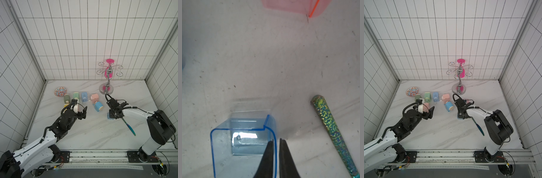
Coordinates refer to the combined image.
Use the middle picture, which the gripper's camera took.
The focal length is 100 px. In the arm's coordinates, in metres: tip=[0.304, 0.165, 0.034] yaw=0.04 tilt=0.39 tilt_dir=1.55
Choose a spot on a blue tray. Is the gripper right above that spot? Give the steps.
Blue tray: at (243, 138)
Spot straight below the gripper: (277, 134)
Error right in the image ≈ -0.038 m
Error up in the image ≈ -0.003 m
Image right, in the arm's axes = (cos(yaw), sin(yaw)) = (cos(0.04), sin(0.04)) = (0.999, 0.040)
Image up, in the arm's axes = (-sin(yaw), cos(yaw)) = (-0.040, 0.999)
Move = error right × image right + error up × image up = -0.038 × (0.999, 0.040) + (-0.003) × (-0.040, 0.999) = (-0.038, -0.005) m
New position = tip + move = (0.304, 0.165) + (-0.038, -0.005) = (0.266, 0.160) m
Distance to move = √((-0.038)² + (-0.005)²) = 0.038 m
Lined up (within 0.02 m)? 0.038 ≥ 0.02, so no
